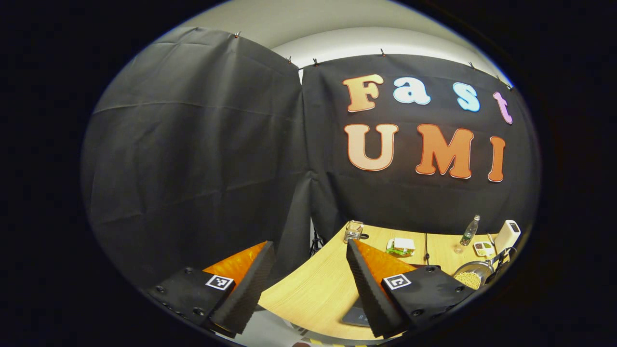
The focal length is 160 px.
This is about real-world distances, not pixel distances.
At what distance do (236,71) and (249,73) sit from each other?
0.08 meters

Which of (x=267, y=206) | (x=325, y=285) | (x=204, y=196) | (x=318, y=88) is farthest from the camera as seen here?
(x=318, y=88)

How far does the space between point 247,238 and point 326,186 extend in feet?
1.97

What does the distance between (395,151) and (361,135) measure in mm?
209

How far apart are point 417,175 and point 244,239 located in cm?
89.5

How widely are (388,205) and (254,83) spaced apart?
99.3cm

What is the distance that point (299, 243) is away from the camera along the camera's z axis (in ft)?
2.87

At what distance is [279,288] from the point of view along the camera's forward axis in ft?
1.10

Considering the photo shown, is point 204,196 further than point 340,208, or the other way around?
point 340,208

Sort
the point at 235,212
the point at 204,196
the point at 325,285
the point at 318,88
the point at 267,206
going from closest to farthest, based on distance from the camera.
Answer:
the point at 325,285 → the point at 204,196 → the point at 235,212 → the point at 267,206 → the point at 318,88

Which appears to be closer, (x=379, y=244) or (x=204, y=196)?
(x=204, y=196)

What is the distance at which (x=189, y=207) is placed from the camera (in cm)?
38.6

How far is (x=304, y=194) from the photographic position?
91.7cm

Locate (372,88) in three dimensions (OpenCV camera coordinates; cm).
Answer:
(34.8, -55.6, 67.9)

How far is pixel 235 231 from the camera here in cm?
54.8

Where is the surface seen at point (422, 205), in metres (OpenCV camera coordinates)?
(0.603, 0.176, 0.657)

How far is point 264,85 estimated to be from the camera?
619 millimetres

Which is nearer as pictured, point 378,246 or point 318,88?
point 378,246

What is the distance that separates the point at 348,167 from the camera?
2.887 feet

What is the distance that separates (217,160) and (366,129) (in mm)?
728

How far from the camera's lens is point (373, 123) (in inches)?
28.58

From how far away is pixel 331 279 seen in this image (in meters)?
0.39

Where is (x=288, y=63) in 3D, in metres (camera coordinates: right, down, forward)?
(-0.139, -0.824, 0.737)
